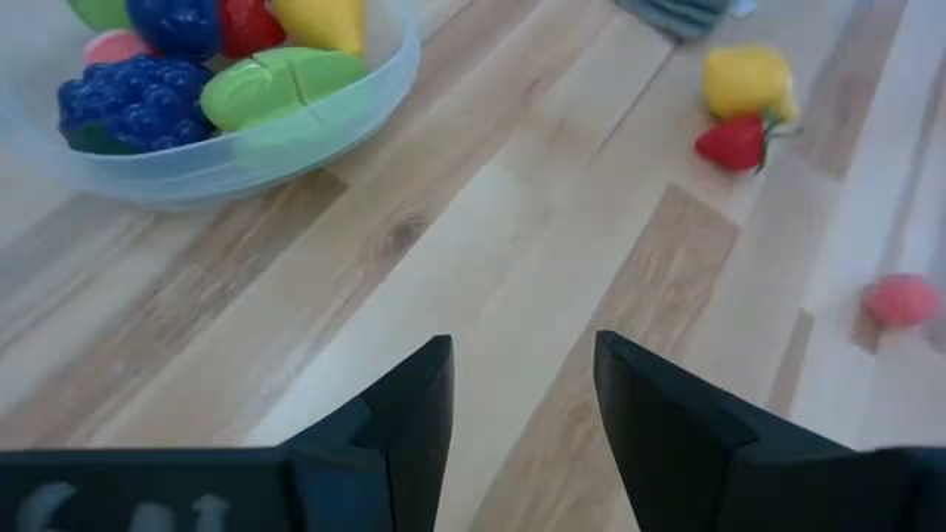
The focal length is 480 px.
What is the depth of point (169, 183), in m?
0.172
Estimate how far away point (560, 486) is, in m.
0.192
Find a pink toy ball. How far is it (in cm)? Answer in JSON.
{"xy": [905, 300], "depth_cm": 23.9}
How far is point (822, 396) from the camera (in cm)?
22.8
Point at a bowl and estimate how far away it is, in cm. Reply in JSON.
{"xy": [201, 175], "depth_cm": 17.4}
